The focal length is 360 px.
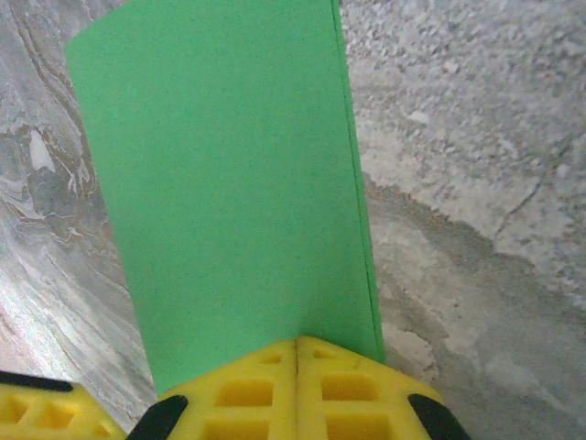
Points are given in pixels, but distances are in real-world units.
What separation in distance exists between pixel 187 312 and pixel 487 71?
107 mm

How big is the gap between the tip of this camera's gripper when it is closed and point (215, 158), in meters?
0.06

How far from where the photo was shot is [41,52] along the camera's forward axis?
13.3 centimetres

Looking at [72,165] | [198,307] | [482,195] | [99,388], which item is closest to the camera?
[482,195]

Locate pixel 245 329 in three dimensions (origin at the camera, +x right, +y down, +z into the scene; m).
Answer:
(-0.014, 0.032, 0.105)

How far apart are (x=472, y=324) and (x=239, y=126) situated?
0.219 feet

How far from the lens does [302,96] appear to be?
76 mm

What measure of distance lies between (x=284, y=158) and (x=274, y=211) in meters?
0.01

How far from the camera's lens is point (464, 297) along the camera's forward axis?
0.07 m

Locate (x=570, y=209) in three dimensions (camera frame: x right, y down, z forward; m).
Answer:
(0.043, -0.002, 0.055)

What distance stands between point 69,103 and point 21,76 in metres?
0.04

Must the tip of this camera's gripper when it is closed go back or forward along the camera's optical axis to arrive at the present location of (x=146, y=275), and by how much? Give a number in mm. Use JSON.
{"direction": "forward", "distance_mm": 35}

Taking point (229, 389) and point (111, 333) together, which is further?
point (111, 333)

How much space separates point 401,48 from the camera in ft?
0.21

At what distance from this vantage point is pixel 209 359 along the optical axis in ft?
0.39

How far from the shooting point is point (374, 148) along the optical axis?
2.76 inches

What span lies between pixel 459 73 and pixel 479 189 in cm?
2.0

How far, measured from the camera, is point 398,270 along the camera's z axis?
73 millimetres

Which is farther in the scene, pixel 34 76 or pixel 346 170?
pixel 34 76

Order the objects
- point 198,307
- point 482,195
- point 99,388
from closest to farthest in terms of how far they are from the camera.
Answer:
1. point 482,195
2. point 198,307
3. point 99,388

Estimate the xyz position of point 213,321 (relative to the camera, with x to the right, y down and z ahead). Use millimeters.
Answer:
(-25, 32, 113)

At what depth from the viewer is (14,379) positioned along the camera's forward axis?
0.12 metres

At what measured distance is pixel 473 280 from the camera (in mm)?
66

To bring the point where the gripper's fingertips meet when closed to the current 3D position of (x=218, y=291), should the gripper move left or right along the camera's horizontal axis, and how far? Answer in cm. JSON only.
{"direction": "left", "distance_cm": 2.4}

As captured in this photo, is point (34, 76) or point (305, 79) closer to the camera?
point (305, 79)

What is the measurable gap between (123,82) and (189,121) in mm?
31

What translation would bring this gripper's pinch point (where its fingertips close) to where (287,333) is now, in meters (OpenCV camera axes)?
(-0.003, -0.005, 0.002)
